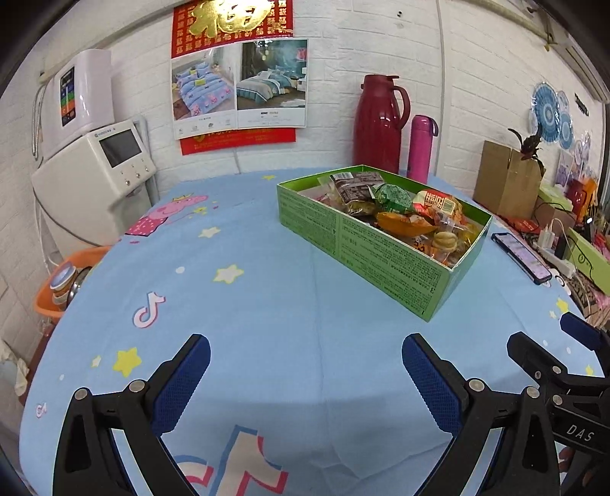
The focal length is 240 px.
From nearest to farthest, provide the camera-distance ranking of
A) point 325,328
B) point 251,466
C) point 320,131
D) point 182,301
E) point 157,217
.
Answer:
point 251,466
point 325,328
point 182,301
point 157,217
point 320,131

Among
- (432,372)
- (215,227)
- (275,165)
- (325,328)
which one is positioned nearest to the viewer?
(432,372)

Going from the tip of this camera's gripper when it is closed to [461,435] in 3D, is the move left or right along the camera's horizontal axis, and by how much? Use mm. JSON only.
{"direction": "right", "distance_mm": 44}

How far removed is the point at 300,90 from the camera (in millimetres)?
506

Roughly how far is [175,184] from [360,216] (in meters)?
0.66

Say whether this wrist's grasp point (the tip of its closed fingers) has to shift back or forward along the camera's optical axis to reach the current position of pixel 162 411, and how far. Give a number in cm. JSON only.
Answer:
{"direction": "back", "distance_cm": 7.3}

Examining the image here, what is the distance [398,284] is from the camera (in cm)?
23.1

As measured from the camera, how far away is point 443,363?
78mm

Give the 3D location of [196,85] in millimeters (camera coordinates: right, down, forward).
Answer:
(-312, -520, 463)

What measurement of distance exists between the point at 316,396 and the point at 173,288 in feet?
0.72

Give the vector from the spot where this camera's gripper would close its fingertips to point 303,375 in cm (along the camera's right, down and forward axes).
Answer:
(-0.2, 5.5, 5.2)

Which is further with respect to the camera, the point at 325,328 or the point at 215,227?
the point at 215,227

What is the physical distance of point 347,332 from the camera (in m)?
0.21

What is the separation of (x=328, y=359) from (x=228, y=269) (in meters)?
0.18

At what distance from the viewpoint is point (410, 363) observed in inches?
3.85

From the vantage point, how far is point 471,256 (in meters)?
0.23

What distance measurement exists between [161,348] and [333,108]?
689 millimetres

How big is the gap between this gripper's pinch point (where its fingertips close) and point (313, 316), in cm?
10.3

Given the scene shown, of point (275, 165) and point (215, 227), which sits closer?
point (215, 227)

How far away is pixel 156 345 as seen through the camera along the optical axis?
0.659 ft

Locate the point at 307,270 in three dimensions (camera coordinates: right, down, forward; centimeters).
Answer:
(0.2, 0.3, 29.0)

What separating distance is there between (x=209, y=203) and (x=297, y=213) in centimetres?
26.8

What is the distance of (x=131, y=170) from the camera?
48.6 cm

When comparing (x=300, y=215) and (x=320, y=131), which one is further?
(x=320, y=131)

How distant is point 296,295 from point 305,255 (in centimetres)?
7.5

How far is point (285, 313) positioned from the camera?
0.24m

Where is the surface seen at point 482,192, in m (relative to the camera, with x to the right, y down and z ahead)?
(0.661, -0.285, 0.665)
